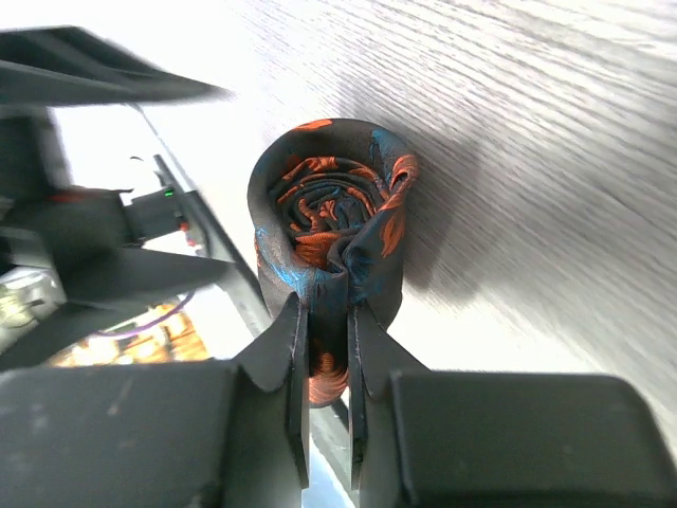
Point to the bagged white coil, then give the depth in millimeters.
I can't see the bagged white coil here.

